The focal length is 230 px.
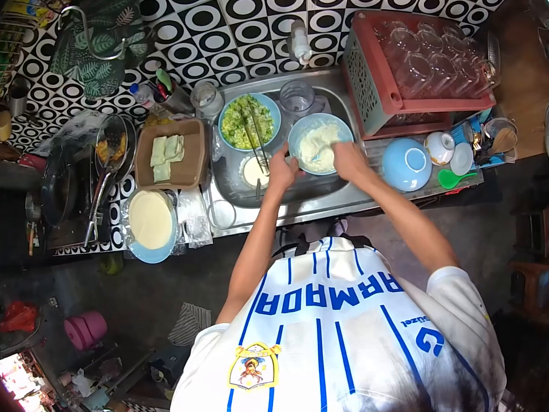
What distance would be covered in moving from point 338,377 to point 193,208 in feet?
2.071

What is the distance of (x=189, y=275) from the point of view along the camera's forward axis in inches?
76.59

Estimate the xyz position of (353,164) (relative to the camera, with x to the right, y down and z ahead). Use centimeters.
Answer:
(17.7, -9.3, 49.3)

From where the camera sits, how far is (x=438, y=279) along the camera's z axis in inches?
11.44

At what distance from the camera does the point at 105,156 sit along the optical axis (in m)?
0.711

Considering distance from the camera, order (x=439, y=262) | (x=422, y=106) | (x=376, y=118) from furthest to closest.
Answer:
(x=376, y=118) > (x=422, y=106) > (x=439, y=262)

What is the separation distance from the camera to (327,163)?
65.1cm

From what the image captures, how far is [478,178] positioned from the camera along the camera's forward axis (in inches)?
24.08

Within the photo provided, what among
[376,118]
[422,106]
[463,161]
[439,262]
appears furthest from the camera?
[463,161]

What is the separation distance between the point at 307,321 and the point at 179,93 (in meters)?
0.709

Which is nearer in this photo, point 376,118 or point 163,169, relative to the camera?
point 376,118

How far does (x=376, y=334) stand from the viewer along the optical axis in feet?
0.728

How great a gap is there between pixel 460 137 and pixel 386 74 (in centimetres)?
44.1

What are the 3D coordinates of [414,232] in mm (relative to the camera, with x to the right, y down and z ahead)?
(265, 54, 380)

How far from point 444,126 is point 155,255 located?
1134mm

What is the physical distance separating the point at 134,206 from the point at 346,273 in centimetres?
77.8

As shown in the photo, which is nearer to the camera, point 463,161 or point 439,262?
point 439,262

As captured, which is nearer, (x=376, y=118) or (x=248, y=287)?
(x=248, y=287)

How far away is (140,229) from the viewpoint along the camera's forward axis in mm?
763

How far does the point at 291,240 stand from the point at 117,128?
3.976 feet

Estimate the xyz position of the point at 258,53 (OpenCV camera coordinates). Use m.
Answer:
(-0.062, -0.455, 0.585)

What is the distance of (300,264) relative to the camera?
0.444 metres

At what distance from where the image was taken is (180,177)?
2.501ft
